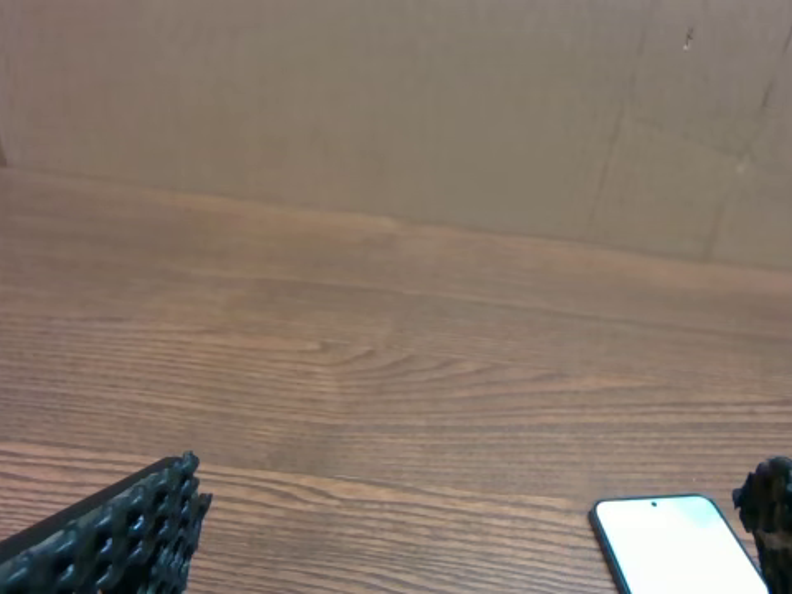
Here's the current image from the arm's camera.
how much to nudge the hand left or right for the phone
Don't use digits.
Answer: right: twelve centimetres
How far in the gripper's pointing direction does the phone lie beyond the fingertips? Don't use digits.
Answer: twelve centimetres
